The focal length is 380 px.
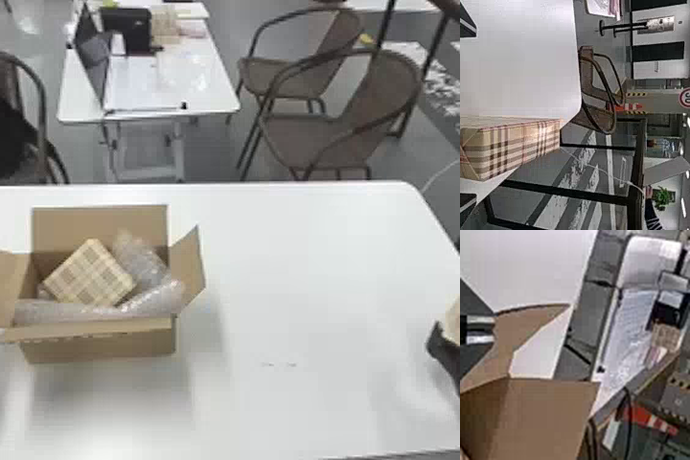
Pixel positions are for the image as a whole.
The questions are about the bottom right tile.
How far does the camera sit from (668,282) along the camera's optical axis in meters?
1.318

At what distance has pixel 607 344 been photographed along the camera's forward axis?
1.086 m

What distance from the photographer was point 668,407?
8.156 meters

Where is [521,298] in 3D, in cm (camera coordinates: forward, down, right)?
(45.4, -5.4, -5.9)

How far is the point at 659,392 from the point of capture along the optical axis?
7933 millimetres

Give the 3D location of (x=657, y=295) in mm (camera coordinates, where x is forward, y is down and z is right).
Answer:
(1374, -185, 309)

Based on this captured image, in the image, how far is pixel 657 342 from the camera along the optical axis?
1.572m

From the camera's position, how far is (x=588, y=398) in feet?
1.054

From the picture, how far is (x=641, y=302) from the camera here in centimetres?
122.8

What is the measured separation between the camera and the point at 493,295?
0.410 metres

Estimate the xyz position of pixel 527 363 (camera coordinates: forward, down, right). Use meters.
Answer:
(0.517, 0.024, -0.060)

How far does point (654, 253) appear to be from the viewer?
119.0 cm
